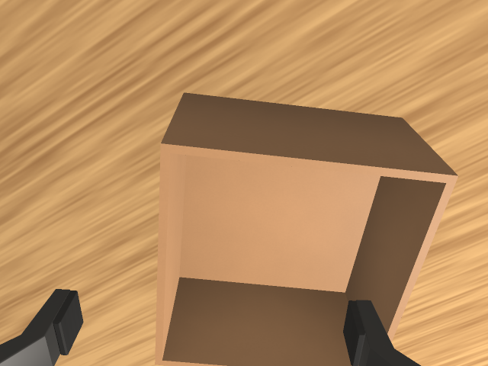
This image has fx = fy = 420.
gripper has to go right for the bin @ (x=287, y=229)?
yes
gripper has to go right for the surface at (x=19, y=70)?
no
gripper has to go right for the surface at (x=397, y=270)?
yes
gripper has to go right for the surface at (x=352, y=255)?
yes
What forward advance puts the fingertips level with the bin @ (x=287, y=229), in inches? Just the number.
2.6
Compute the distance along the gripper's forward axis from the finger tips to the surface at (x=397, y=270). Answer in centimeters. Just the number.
2.4
